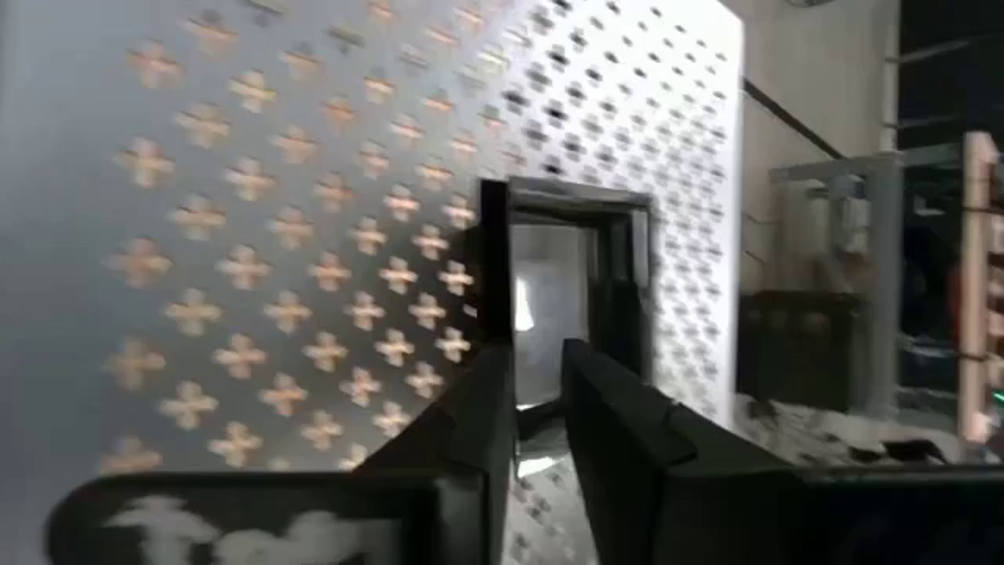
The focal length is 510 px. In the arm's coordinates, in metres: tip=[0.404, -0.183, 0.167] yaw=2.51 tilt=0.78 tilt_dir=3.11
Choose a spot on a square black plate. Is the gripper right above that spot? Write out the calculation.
Square black plate: at (568, 298)
Going straight down, the gripper lands at: (478, 358)
Error right in the image ≈ 0.029 m
Error up in the image ≈ 0.015 m
Image right, in the arm's axes = (cos(yaw), sin(yaw)) = (cos(2.51), sin(2.51)) = (-0.807, 0.590)
Image up, in the arm's axes = (-sin(yaw), cos(yaw)) = (-0.590, -0.807)
Move = error right * image right + error up * image up = 0.029 * (-0.807, 0.590) + 0.015 * (-0.590, -0.807) = (-0.032, 0.005) m
Target = tip + move = (0.404, -0.183) + (-0.032, 0.005) = (0.372, -0.178) m
Distance to move = sqrt((-0.032)^2 + 0.005^2) = 0.032 m
Lined up (within 0.02 m)? 0.032 >= 0.02, so no
